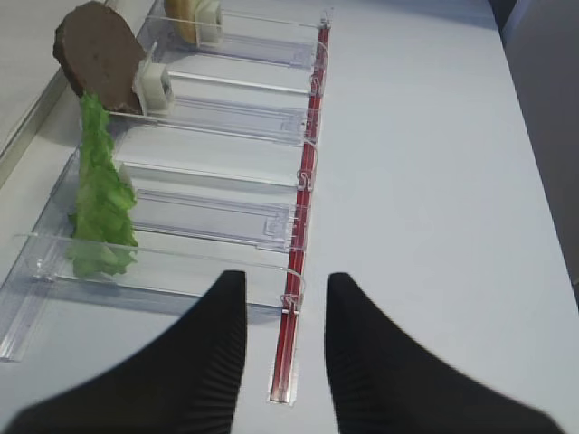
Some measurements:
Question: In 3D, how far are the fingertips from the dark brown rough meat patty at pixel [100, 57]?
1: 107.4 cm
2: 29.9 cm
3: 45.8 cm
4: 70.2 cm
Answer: 2

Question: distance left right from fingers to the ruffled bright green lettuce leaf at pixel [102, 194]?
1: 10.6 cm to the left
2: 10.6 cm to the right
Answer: 1

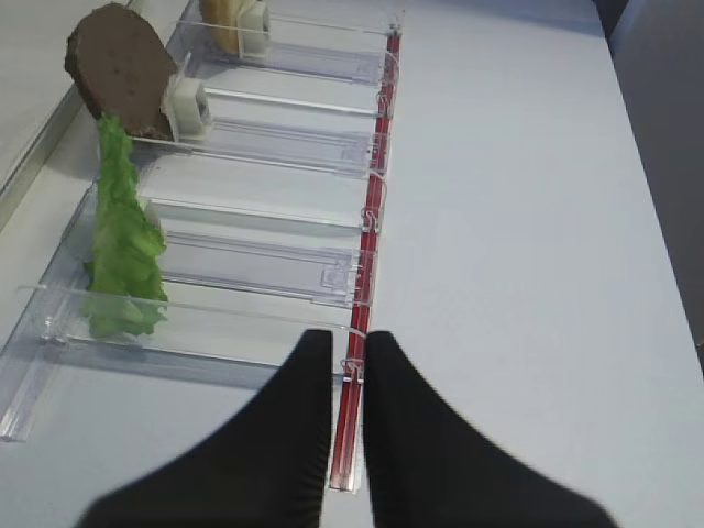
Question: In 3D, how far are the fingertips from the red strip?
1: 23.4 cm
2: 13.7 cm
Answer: 1

